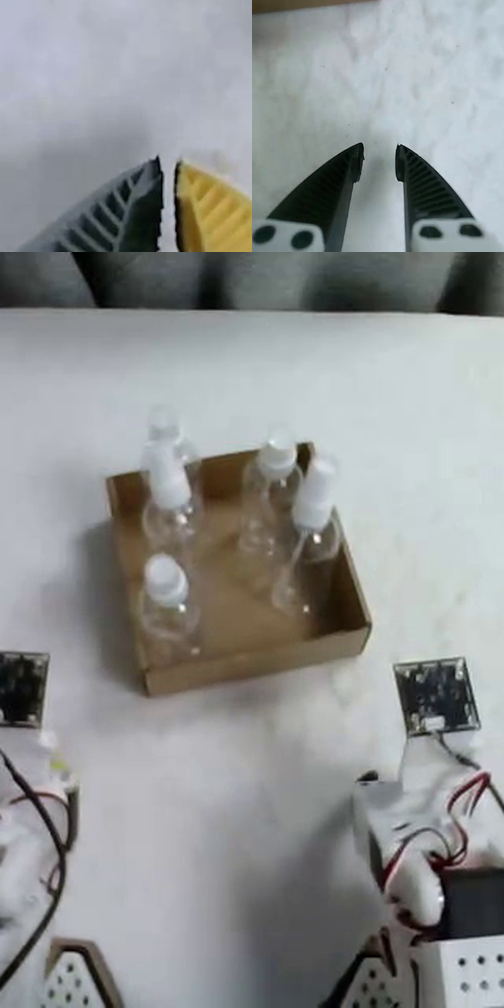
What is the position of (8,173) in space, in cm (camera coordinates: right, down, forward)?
(-3.1, 1.3, 16.4)

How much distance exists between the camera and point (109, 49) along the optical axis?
16.5 centimetres

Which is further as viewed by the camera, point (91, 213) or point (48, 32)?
point (48, 32)

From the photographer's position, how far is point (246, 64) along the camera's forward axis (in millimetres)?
160

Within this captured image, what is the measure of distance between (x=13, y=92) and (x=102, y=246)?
70 millimetres

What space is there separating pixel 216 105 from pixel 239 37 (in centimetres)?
2.1

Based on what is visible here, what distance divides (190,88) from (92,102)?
27 millimetres

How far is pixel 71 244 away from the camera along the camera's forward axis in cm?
10.9

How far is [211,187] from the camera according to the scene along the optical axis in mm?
128

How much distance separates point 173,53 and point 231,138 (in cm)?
2.9

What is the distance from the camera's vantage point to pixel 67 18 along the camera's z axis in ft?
0.551

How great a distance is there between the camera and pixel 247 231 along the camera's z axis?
0.369 feet

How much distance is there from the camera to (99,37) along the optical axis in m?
0.166

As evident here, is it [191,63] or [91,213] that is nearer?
[91,213]

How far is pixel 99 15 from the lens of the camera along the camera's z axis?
0.167 m

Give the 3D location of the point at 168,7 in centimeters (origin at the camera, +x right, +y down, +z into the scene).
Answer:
(1.2, -3.4, 16.5)

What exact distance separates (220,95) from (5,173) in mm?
62

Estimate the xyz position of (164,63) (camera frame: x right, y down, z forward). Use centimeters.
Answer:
(1.1, -1.8, 16.3)

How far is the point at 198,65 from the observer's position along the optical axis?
16.1 centimetres
